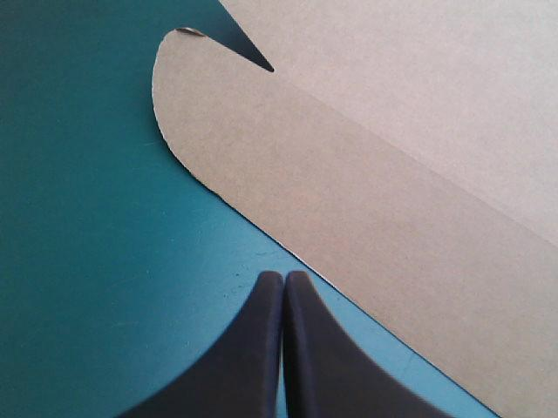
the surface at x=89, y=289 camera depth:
274 mm
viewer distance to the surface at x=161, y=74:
360 mm
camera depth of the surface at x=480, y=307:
275 mm
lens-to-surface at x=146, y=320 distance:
265 mm
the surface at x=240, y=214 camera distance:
305 mm
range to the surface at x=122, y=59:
373 mm
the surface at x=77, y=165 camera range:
319 mm
